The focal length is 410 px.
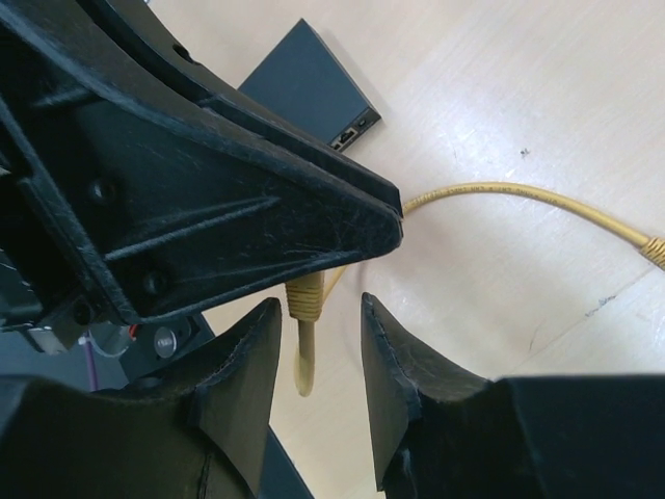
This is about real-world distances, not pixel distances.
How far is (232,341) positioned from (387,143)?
0.786 feet

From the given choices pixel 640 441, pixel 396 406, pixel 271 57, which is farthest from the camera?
pixel 271 57

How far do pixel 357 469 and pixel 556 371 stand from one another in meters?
0.160

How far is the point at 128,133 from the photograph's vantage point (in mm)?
105

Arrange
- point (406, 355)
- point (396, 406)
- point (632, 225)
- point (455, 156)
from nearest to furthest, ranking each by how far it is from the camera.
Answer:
point (396, 406)
point (406, 355)
point (632, 225)
point (455, 156)

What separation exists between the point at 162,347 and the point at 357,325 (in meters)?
0.210

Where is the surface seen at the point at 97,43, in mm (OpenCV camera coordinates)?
(-56, -50, 96)

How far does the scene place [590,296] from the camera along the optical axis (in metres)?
0.242

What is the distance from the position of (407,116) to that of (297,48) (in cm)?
10.2

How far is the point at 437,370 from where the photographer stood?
0.266 ft

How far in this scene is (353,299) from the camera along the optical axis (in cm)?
31.6

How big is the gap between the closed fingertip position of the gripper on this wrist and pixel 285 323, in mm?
202

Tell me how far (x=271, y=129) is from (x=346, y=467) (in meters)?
0.280

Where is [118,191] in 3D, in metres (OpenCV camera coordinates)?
(-0.060, -0.017, 0.113)

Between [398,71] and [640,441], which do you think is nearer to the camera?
[640,441]

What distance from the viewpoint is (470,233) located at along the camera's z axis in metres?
0.276

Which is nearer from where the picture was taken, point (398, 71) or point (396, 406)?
point (396, 406)

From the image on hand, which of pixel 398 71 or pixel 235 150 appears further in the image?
pixel 398 71

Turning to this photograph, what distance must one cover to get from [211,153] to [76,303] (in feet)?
0.187

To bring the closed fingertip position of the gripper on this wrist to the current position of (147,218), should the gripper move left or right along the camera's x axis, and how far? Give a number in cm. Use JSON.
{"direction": "left", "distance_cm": 4.8}

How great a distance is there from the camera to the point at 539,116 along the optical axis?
25.8 cm

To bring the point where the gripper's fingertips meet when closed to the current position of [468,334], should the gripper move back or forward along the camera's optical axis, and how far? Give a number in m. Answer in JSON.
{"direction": "forward", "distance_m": 0.125}

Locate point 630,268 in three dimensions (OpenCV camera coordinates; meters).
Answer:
(0.169, 0.009, 0.233)

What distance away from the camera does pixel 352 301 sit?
31.6 centimetres

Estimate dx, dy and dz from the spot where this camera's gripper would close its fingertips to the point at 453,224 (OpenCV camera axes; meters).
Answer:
(0.087, -0.039, 0.133)

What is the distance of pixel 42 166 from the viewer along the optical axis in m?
0.098

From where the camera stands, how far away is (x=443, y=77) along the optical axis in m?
0.289
